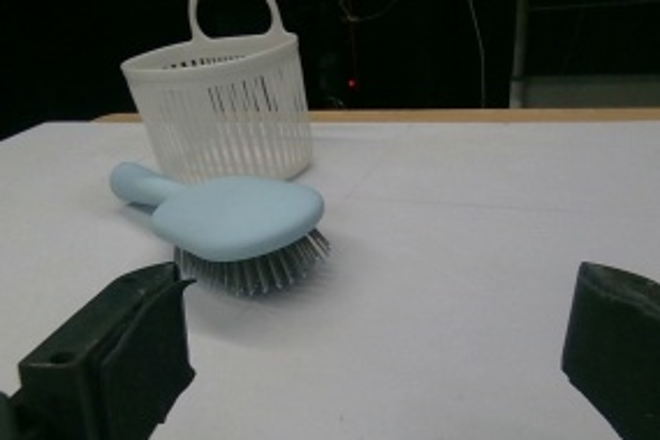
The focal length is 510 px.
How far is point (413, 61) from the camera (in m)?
1.584
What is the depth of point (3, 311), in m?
0.284
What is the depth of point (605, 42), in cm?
138.2
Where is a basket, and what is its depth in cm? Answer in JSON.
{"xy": [218, 86], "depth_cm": 31.8}
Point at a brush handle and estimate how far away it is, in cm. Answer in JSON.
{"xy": [140, 186], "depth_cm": 34.8}
